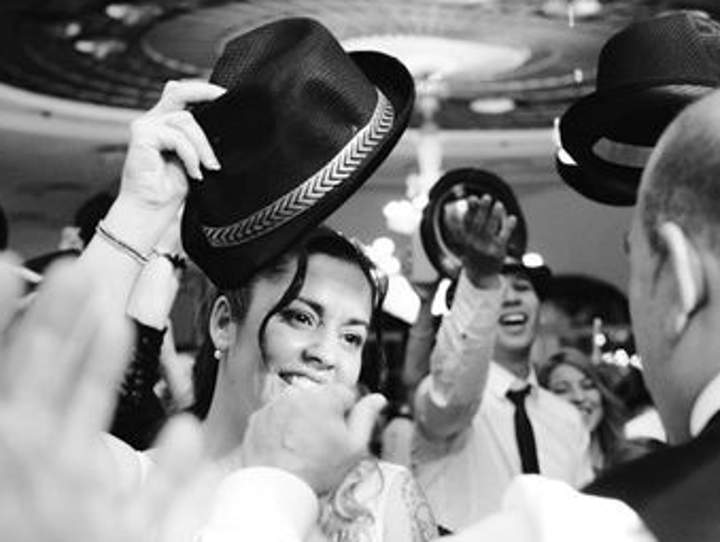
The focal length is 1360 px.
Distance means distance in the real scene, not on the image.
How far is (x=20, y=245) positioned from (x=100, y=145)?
4647mm

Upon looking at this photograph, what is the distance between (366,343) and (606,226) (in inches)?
484

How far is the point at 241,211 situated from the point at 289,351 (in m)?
0.49

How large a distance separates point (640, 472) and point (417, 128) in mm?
11498

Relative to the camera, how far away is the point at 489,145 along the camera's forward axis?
13128 mm

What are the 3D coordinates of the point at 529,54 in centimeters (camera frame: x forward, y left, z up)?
(1041, -129, 165)

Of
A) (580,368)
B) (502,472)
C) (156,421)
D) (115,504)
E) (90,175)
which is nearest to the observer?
(115,504)

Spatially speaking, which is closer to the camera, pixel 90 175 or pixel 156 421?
pixel 156 421

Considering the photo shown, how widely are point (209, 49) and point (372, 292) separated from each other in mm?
7795

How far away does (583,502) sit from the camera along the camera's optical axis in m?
1.14

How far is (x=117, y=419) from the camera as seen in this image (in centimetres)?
277

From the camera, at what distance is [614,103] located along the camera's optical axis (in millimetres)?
2314

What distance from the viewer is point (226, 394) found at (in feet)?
8.57

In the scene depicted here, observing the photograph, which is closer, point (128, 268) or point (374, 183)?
point (128, 268)

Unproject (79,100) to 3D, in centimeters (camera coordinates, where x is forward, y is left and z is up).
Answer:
(1121, 232, 141)

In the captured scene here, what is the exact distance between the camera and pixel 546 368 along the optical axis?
255 inches

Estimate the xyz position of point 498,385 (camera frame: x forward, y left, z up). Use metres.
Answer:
(5.11, -0.52, -0.43)

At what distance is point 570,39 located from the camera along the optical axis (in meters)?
10.0

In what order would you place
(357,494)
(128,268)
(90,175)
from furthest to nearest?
(90,175)
(357,494)
(128,268)

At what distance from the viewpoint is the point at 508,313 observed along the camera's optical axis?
5283mm

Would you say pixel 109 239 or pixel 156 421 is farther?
pixel 156 421

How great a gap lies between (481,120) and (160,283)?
10.3 m

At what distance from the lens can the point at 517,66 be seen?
1072 centimetres
